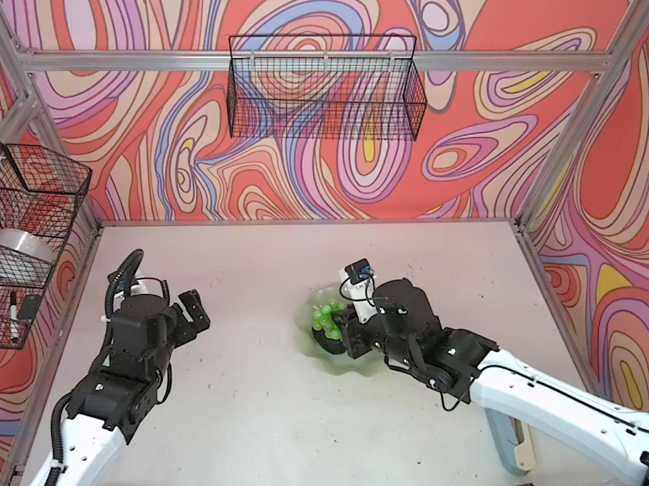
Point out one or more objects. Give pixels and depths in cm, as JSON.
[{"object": "silver tape roll", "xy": [34, 251], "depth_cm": 74.7}]
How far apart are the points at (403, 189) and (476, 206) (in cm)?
22.8
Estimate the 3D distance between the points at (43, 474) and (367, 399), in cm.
61.8
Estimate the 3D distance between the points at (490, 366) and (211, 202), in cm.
88.8
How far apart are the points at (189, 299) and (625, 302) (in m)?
0.882
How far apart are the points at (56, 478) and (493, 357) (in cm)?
50.4
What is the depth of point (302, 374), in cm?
92.1
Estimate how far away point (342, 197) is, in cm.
123.2
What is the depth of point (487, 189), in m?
1.218
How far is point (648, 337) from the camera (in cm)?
84.1
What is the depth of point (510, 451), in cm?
82.7
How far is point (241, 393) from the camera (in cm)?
92.1
